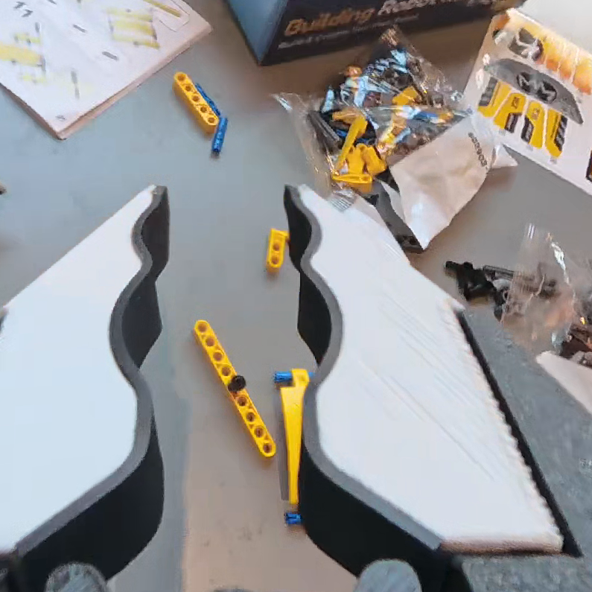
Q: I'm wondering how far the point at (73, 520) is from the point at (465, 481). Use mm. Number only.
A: 45
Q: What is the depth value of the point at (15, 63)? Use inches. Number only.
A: 12.2
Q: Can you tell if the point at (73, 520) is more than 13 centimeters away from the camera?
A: no
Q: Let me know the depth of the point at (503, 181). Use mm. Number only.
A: 400
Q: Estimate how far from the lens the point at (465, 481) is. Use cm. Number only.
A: 7.4
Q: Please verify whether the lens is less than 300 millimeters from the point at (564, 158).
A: no
